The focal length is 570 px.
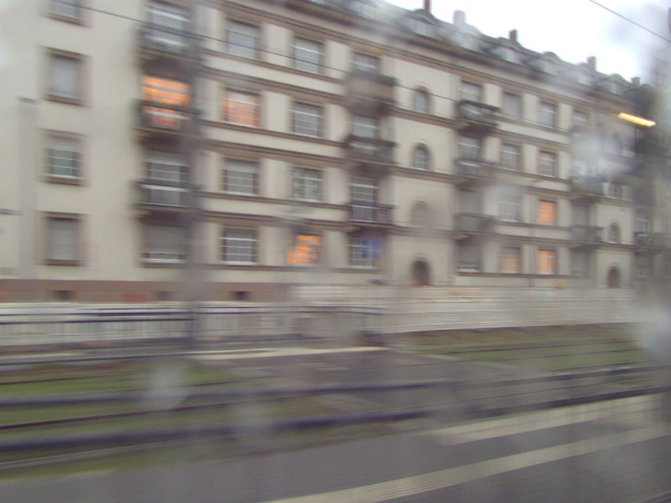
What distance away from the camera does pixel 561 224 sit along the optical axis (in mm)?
40288

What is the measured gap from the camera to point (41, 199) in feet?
72.2

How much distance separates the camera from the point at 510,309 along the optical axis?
20380 millimetres

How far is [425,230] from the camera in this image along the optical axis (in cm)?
3330

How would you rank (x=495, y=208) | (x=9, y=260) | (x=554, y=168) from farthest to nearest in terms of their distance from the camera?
(x=554, y=168) → (x=495, y=208) → (x=9, y=260)

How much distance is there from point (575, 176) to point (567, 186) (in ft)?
2.92

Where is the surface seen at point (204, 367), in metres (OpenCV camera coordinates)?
(-2.34, 1.99, 9.93)

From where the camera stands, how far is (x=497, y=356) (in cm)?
1247

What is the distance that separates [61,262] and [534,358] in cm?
1838

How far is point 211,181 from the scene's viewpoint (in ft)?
85.5

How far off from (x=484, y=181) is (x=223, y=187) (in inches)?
674

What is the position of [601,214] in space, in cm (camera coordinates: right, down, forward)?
(1923, -252, 4275)

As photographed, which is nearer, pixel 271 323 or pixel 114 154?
pixel 271 323

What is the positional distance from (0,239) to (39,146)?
3.81 meters

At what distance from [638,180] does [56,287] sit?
21694 millimetres

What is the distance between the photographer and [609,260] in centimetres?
4328

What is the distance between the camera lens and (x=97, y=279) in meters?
23.1

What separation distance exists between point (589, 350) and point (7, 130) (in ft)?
69.7

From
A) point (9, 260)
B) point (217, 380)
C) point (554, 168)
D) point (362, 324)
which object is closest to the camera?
point (217, 380)

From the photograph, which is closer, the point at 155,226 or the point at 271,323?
the point at 271,323

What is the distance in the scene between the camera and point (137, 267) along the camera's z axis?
2402 centimetres

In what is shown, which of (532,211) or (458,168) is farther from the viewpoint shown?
(532,211)

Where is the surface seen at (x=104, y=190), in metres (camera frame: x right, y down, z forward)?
(-9.66, -2.45, 23.38)
